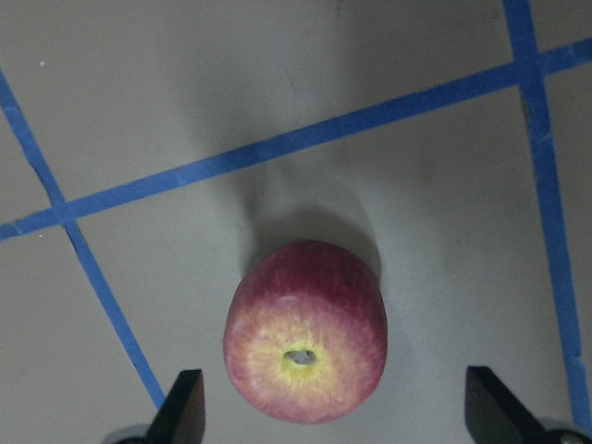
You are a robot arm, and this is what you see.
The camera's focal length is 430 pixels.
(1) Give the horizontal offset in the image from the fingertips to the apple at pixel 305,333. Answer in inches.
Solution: Left 0.4 inches
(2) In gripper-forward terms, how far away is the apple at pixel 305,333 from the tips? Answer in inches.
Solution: Roughly 0.5 inches
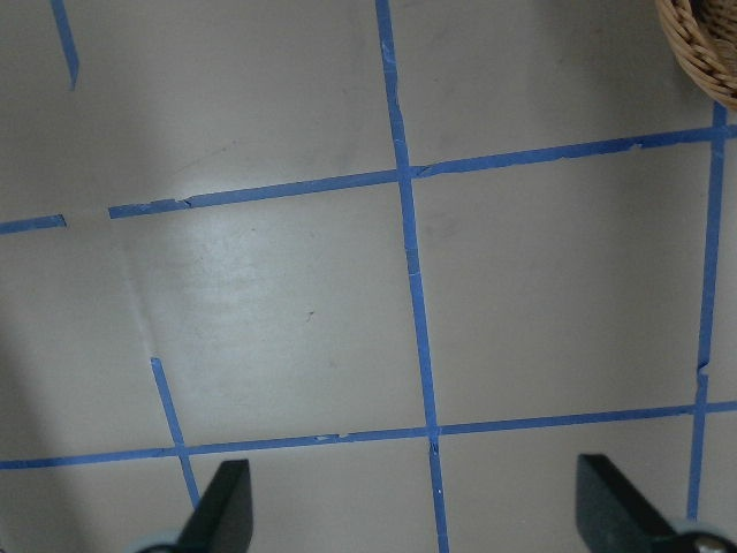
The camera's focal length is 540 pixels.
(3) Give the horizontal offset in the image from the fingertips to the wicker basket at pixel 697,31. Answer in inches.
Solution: Right 7.2 inches
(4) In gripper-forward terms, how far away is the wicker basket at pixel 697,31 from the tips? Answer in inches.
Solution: Roughly 7.0 inches
